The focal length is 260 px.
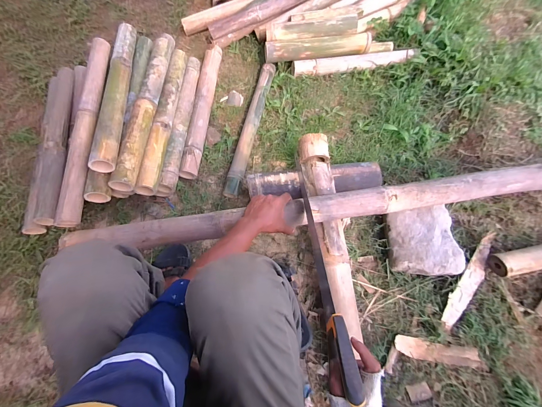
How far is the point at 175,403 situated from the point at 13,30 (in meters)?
1.76

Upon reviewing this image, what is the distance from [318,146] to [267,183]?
192 millimetres

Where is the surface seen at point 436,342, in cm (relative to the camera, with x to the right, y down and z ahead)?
(45.6, 38.2, 71.2)

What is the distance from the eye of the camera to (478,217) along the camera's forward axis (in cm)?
81.5

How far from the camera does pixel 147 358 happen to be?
264mm

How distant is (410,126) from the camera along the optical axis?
37.98 inches

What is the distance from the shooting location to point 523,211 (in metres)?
0.79

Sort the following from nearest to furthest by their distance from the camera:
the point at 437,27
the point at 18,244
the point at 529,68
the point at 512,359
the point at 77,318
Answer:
the point at 77,318, the point at 512,359, the point at 18,244, the point at 529,68, the point at 437,27

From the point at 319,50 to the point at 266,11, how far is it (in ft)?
0.92

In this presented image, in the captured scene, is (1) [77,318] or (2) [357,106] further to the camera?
(2) [357,106]

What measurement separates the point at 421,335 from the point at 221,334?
2.209 feet

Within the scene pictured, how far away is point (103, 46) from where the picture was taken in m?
0.83

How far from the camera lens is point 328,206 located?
2.145ft

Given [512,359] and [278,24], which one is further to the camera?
[278,24]

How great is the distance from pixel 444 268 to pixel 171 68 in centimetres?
109.7

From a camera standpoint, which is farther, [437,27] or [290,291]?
[437,27]

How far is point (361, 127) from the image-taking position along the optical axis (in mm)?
1016

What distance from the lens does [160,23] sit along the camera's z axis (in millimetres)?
1269

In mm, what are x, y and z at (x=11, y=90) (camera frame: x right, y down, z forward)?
(-1061, -463, 1055)

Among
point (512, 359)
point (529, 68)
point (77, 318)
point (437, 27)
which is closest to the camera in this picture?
point (77, 318)

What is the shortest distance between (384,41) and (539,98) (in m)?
0.63

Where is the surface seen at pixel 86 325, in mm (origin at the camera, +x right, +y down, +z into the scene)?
(-214, 141, 300)

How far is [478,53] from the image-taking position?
1.04 meters
